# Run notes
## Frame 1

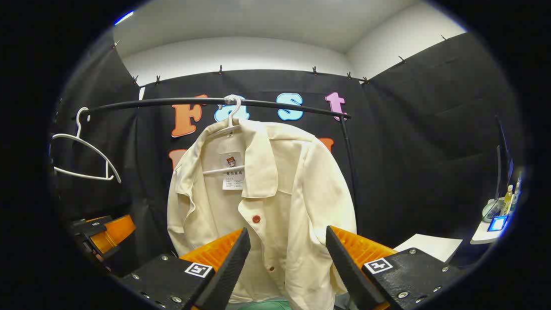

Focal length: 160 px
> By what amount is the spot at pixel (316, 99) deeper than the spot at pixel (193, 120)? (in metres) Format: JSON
{"estimate_m": 0.202}
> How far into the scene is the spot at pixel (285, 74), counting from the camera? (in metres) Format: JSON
{"estimate_m": 1.184}
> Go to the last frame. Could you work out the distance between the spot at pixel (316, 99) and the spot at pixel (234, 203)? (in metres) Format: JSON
{"estimate_m": 1.133}
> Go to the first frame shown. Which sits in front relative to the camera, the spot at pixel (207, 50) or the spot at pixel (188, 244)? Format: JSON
{"estimate": "spot at pixel (188, 244)"}
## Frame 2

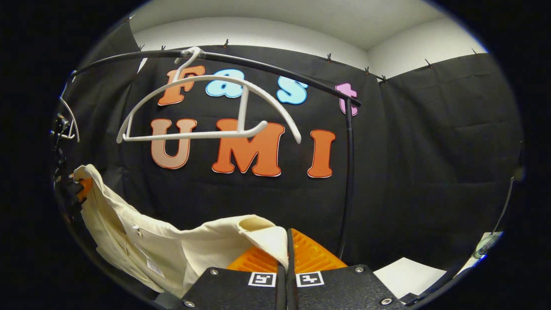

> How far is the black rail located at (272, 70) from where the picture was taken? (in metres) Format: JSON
{"estimate_m": 0.308}
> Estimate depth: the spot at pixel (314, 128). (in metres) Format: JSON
{"estimate_m": 0.955}
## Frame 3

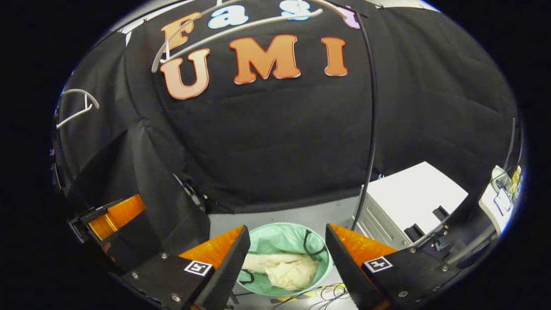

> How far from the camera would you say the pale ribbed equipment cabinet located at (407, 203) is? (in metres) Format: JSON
{"estimate_m": 0.454}
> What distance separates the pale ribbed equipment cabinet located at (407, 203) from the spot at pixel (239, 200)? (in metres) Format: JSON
{"estimate_m": 1.047}
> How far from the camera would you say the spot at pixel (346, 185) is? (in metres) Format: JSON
{"estimate_m": 1.125}
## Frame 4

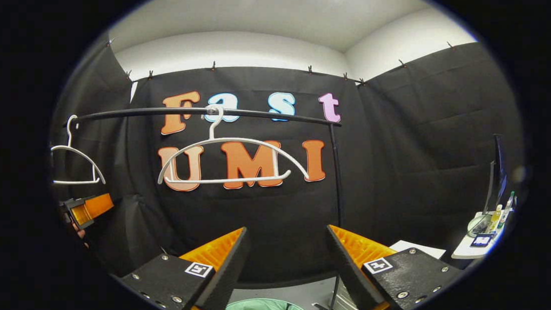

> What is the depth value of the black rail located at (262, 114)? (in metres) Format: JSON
{"estimate_m": 0.443}
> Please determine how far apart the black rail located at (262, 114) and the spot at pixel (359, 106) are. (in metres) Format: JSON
{"estimate_m": 1.245}
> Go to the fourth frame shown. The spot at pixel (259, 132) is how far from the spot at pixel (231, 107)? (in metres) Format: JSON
{"estimate_m": 0.280}
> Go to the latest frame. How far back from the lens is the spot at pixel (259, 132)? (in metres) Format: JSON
{"estimate_m": 1.074}
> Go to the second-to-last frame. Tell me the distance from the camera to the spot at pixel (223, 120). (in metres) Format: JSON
{"estimate_m": 0.863}
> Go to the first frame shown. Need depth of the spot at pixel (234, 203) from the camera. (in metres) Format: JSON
{"estimate_m": 0.356}
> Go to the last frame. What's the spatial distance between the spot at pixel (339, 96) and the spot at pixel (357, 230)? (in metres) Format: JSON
{"estimate_m": 1.343}
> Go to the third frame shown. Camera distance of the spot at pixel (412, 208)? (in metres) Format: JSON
{"estimate_m": 0.424}
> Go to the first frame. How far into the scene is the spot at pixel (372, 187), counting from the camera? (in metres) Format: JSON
{"estimate_m": 1.124}
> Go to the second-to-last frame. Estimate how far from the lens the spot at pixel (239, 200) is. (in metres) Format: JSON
{"estimate_m": 1.117}
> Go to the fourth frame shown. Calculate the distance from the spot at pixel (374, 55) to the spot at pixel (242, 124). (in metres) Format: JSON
{"estimate_m": 2.182}
